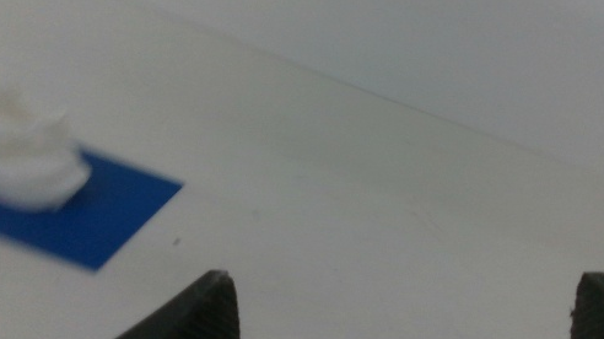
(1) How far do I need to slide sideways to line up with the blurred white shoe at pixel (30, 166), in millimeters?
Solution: 214mm left, more or less.
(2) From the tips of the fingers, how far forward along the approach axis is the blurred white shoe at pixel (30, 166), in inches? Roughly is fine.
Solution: The blurred white shoe at pixel (30, 166): 8in.
